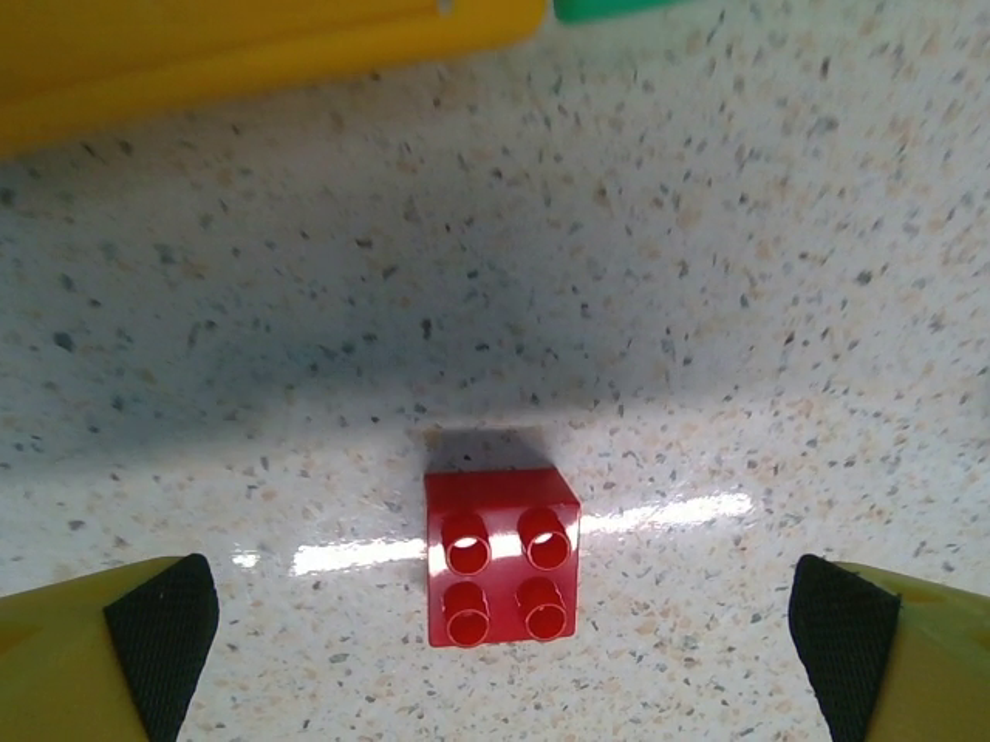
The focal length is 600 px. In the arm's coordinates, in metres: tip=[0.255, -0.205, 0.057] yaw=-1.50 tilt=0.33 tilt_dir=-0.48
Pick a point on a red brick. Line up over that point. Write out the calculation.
Red brick: pixel (498, 555)
Going straight down, the gripper lands at: (478, 512)
Offset right in the picture: about 0.003 m
Offset up in the picture: about -0.009 m
Picture right, in the arm's axes = (cos(yaw), sin(yaw)) = (cos(-1.50), sin(-1.50)) = (0.071, -0.997)
Picture up, in the arm's axes = (-sin(yaw), cos(yaw)) = (0.997, 0.071)
Move = offset right * picture right + offset up * picture up = 0.003 * (0.071, -0.997) + (-0.009) * (0.997, 0.071) = (-0.009, -0.004) m
New position = tip + move = (0.255, -0.205) + (-0.009, -0.004) = (0.246, -0.209) m
Length of the move = sqrt((-0.009)^2 + (-0.004)^2) = 0.010 m
Lined up to begin with (within 0.02 m)? 0.010 < 0.02, so yes
